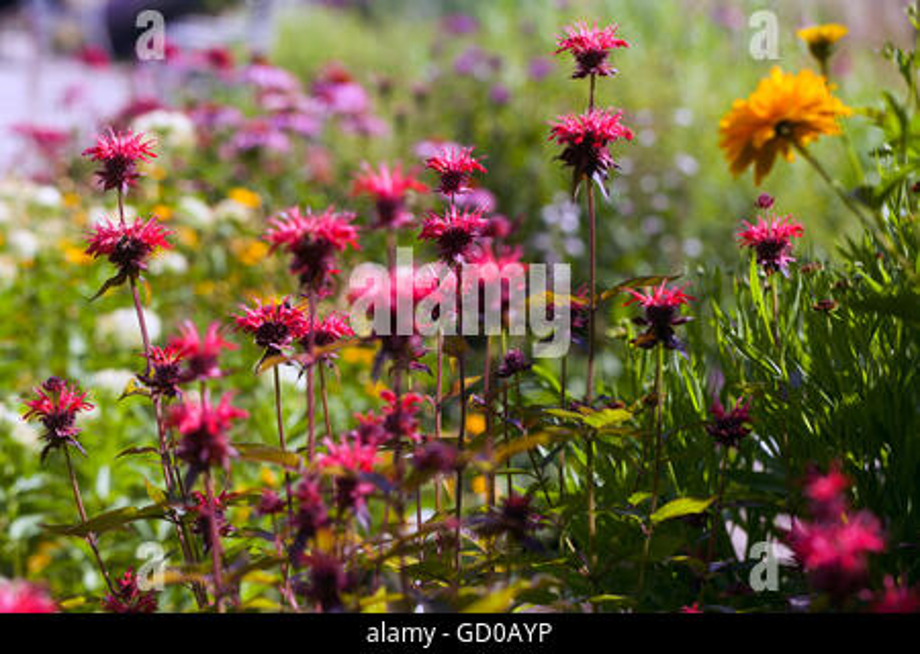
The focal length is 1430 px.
Which has the lower depth value, the yellow daisy flower at (779, 121) or the clump of red flowers at (835, 538)? the clump of red flowers
Which has the lower depth value, the point at (835, 434) or the point at (487, 297)? the point at (487, 297)
Which has the lower depth value, the pink monarda flower at (313, 244) or the point at (544, 274)? the pink monarda flower at (313, 244)
Which has the lower depth value, the green leaf at (681, 507) or the point at (835, 368)? the green leaf at (681, 507)
